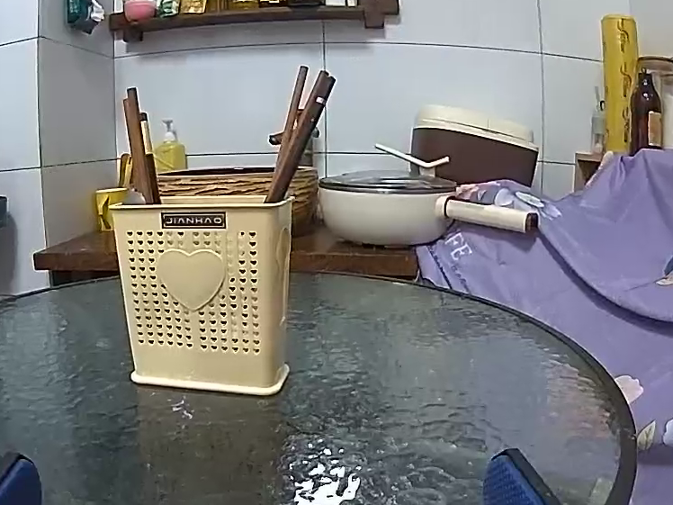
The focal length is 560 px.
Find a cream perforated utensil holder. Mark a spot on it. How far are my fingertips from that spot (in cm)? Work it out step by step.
Where the fingertips would meet: at (264, 446), depth ≈ 12.9 cm
Cream perforated utensil holder: at (203, 263), depth ≈ 42.7 cm
Forward = object depth - fingertip depth = 42.7 - 12.9 = 29.8 cm
Right of the fingertips ≈ -4.4 cm
Down from the fingertips ≈ -6.0 cm
Total distance = √(forward² + right² + down²) = √(29.8² + (-4.4)² + (-6.0)²) = 30.7 cm
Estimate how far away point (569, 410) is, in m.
0.39
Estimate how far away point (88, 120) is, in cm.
133.7
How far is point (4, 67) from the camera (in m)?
1.09
